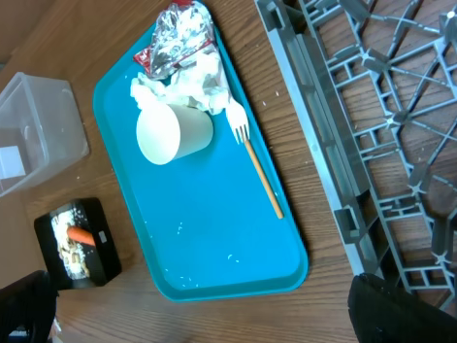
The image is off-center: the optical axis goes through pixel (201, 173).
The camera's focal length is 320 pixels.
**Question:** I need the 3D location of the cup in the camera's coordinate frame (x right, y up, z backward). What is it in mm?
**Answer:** [-34, 55, -370]

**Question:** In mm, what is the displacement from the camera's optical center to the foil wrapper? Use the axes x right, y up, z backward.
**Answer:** [-23, 184, -400]

